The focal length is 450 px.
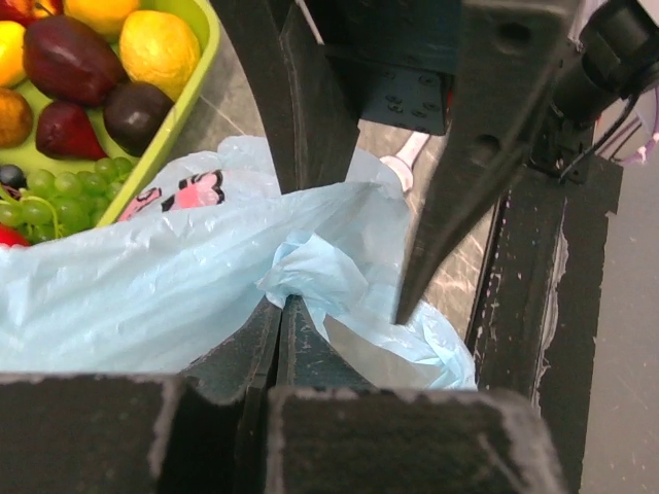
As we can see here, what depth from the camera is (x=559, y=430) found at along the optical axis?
0.408 metres

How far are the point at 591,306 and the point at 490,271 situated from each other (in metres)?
0.107

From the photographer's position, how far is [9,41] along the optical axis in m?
0.374

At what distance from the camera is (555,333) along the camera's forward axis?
439 millimetres

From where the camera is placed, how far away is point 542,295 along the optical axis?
1.478 ft

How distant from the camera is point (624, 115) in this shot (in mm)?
465

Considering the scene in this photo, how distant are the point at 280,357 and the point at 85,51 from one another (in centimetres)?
39.6

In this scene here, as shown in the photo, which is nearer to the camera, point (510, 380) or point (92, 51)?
point (92, 51)

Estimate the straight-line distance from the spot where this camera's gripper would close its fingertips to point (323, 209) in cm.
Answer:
3.6

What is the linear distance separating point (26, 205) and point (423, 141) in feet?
1.228

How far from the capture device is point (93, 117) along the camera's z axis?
0.404 m

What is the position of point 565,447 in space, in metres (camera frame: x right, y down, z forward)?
(0.210, 0.179, 0.404)

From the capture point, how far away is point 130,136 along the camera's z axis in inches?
14.81

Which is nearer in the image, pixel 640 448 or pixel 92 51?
pixel 92 51

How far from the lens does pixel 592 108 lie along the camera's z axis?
0.491m

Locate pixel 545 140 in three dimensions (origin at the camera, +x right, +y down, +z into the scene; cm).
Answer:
(23.8, -11.8, 50.3)

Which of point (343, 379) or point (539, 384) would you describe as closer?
point (343, 379)

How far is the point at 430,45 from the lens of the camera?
0.442 feet

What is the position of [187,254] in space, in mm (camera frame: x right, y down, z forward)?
(-47, 3, 146)

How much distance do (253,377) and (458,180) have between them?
86 mm

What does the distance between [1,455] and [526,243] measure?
49.4 cm

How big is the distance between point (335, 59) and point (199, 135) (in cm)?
31.5

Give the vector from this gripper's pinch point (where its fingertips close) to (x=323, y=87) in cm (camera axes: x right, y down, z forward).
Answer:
(1.2, -7.5, 1.1)

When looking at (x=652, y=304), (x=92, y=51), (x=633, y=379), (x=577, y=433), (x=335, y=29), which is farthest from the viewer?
(x=652, y=304)

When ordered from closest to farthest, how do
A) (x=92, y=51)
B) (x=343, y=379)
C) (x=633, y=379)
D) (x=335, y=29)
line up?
(x=343, y=379), (x=335, y=29), (x=92, y=51), (x=633, y=379)

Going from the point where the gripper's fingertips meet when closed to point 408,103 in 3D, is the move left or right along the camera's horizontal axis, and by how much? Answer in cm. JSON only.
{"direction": "right", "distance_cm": 4.5}

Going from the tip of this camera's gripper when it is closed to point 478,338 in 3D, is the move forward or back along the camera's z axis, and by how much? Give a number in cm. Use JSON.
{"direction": "forward", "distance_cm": 27.7}
